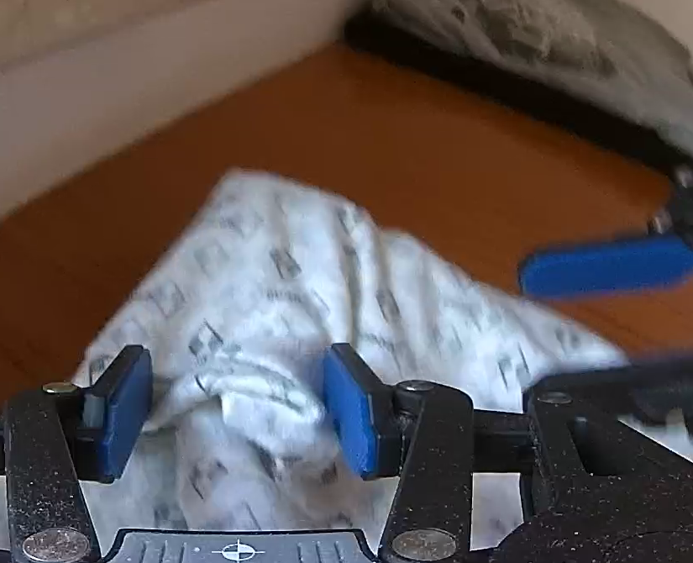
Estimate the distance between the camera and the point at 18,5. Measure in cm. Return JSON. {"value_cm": 15.5}
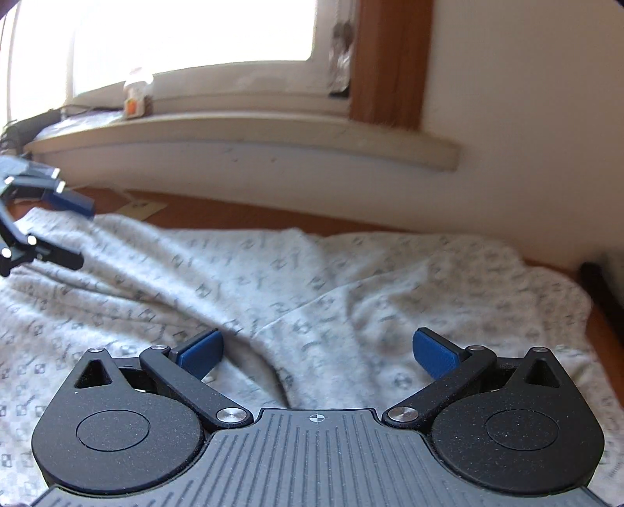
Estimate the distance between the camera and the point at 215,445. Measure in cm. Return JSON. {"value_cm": 4.3}
